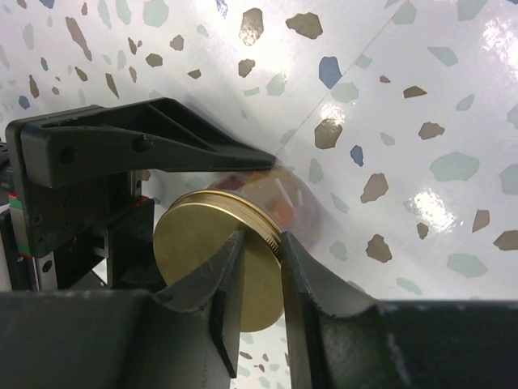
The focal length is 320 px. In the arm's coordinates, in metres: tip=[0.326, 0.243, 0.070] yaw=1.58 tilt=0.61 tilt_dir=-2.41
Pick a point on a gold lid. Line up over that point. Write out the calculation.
Gold lid: pixel (198, 223)
Spot straight below the gripper: (262, 237)
Gap right in the image ≈ -0.033 m
Gap up in the image ≈ 0.002 m
Image right, in the arm's axes = (cos(yaw), sin(yaw)) = (cos(1.58), sin(1.58)) = (-0.009, 1.000)
Image up, in the arm's axes = (-sin(yaw), cos(yaw)) = (-1.000, -0.009)
Move = gap right × image right + gap up × image up = -0.033 × (-0.009, 1.000) + 0.002 × (-1.000, -0.009) = (-0.002, -0.033) m
Target = tip + move = (0.326, 0.243) + (-0.002, -0.033) = (0.324, 0.210) m
Length of the move = √((-0.002)² + (-0.033)²) = 0.033 m
Lined up already (within 0.02 m)? 0.033 ≥ 0.02, so no
